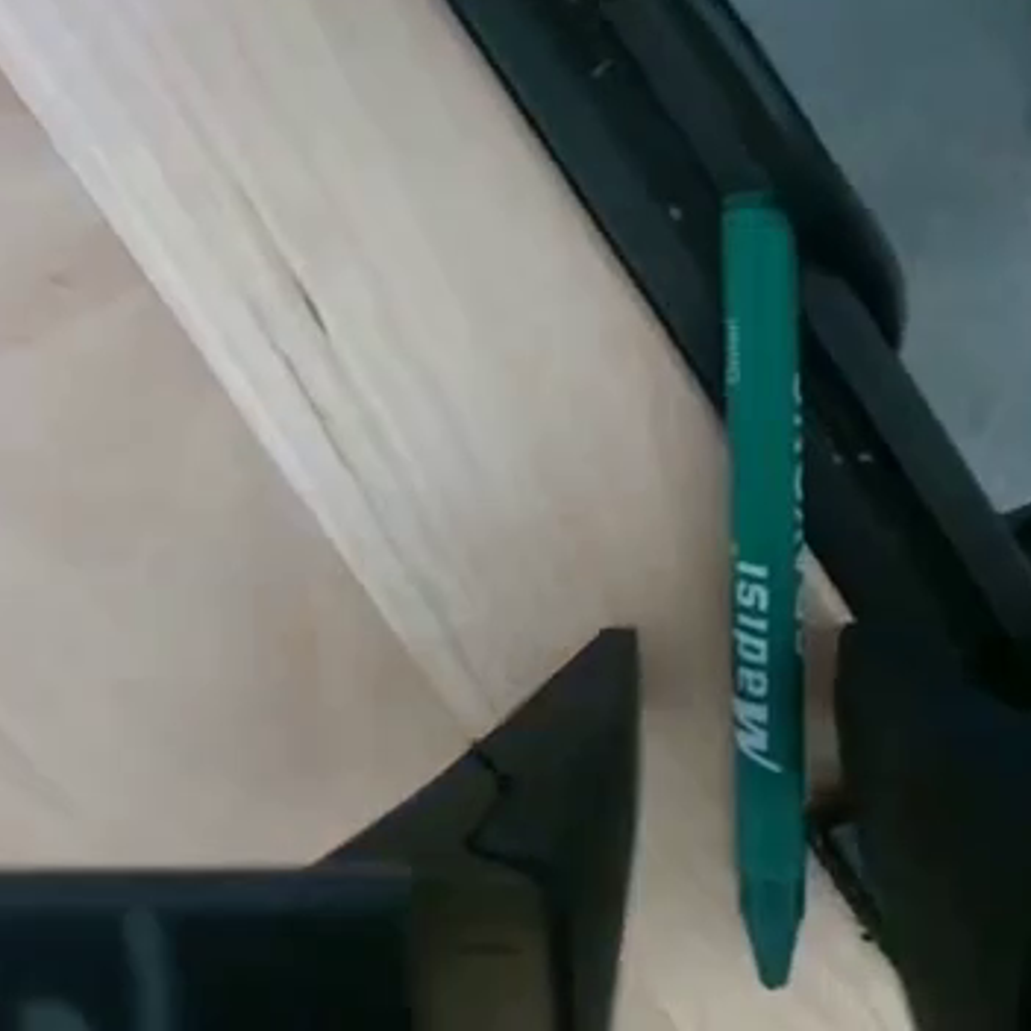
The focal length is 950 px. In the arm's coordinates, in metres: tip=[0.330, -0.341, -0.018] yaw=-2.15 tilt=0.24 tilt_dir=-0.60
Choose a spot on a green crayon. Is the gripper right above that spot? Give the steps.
Green crayon: pixel (756, 574)
Where the gripper would land: (742, 677)
Error right in the image ≈ -0.001 m
Error up in the image ≈ 0.016 m
Image right, in the arm's axes = (cos(yaw), sin(yaw)) = (cos(-2.15), sin(-2.15)) = (-0.547, -0.837)
Image up, in the arm's axes = (-sin(yaw), cos(yaw)) = (0.837, -0.547)
Move = error right * image right + error up * image up = -0.001 * (-0.547, -0.837) + 0.016 * (0.837, -0.547) = (0.014, -0.008) m
Target = tip + move = (0.330, -0.341) + (0.014, -0.008) = (0.344, -0.349) m
Length of the move = sqrt(0.014^2 + (-0.008)^2) = 0.016 m
Lined up (within 0.02 m)? 0.016 < 0.02, so yes
